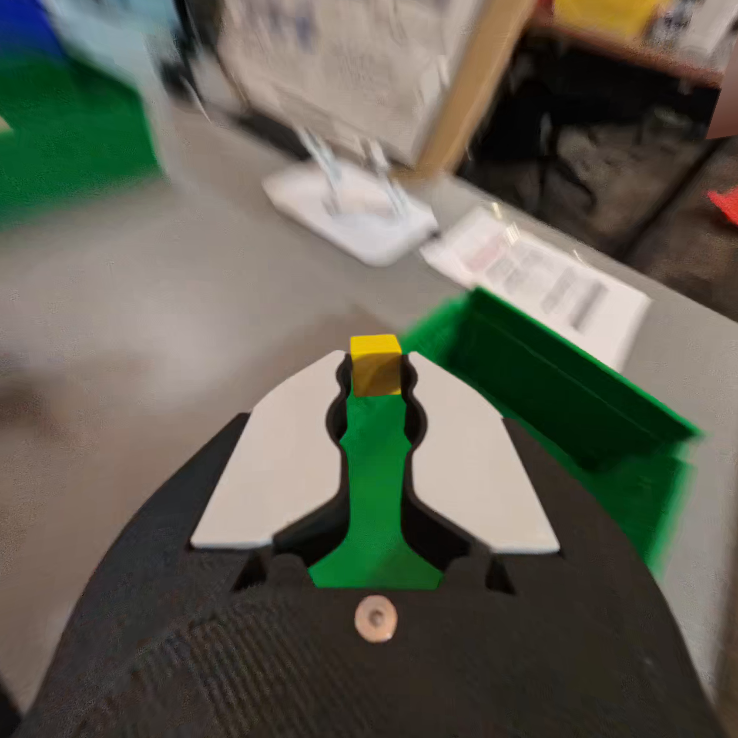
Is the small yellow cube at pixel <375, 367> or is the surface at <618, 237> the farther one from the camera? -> The surface at <618, 237>.
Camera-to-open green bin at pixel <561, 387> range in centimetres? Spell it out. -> Thirty-one centimetres.
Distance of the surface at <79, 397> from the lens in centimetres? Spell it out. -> Thirty-two centimetres.
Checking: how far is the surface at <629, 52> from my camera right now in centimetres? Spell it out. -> One hundred thirteen centimetres.
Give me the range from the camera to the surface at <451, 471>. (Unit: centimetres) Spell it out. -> Eight centimetres.
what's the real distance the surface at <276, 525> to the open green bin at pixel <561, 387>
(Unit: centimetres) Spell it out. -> Thirty-one centimetres.
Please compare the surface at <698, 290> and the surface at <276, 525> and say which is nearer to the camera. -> The surface at <276, 525>.
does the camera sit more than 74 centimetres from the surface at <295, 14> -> Nope.
